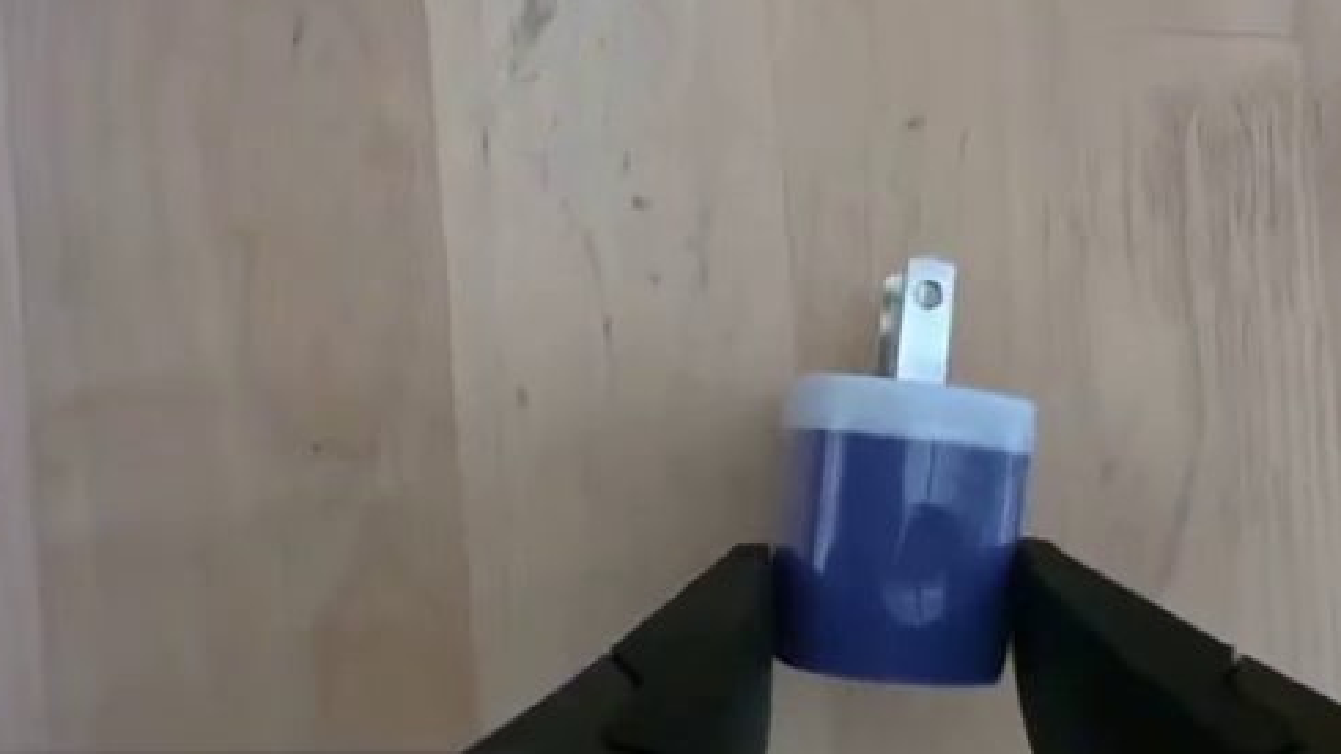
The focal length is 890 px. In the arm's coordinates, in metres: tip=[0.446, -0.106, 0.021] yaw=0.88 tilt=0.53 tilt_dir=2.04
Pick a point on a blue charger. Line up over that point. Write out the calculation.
Blue charger: at (909, 538)
Where the gripper would land: (887, 577)
Offset right in the image ≈ -0.002 m
Offset up in the image ≈ 0.005 m
Image right, in the arm's axes = (cos(yaw), sin(yaw)) = (cos(0.88), sin(0.88)) = (0.637, 0.771)
Image up, in the arm's axes = (-sin(yaw), cos(yaw)) = (-0.771, 0.637)
Move = offset right · image right + offset up · image up = -0.002 · (0.637, 0.771) + 0.005 · (-0.771, 0.637) = (-0.005, 0.002) m
Goal = tip + move = (0.446, -0.106) + (-0.005, 0.002) = (0.441, -0.104) m
Length of the move = √((-0.005)² + 0.002²) = 0.005 m
Already lined up (within 0.02 m)? 0.005 < 0.02, so yes
